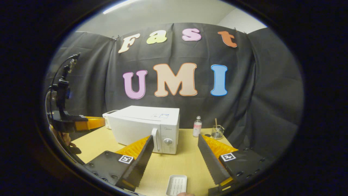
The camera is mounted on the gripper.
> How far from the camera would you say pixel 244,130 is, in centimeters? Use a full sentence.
Measured from the camera, pixel 244,130 is 64.3 centimeters away.
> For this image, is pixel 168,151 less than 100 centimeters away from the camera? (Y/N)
Y
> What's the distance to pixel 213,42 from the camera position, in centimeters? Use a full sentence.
Pixel 213,42 lies at roughly 61.5 centimeters from the camera.
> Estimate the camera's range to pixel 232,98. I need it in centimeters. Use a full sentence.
Pixel 232,98 is at a depth of 66.5 centimeters.
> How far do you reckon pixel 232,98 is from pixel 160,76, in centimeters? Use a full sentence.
Pixel 232,98 and pixel 160,76 sit about 69.2 centimeters from each other.
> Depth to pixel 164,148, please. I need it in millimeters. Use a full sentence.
In camera coordinates, pixel 164,148 has a depth of 404 millimeters.
